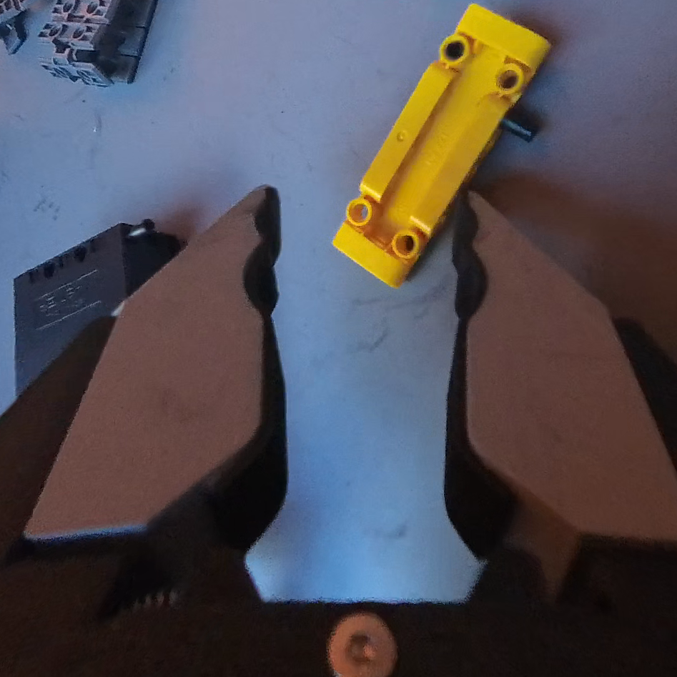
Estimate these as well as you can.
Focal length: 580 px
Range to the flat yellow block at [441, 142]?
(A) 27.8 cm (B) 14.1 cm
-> B
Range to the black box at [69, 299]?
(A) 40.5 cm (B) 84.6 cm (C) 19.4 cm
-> C
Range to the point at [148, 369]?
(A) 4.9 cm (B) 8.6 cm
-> B
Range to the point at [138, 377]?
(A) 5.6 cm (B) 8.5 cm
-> B
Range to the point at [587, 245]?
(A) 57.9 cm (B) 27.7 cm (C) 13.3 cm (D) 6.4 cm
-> C
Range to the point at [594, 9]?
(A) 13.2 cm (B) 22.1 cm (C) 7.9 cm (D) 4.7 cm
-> A
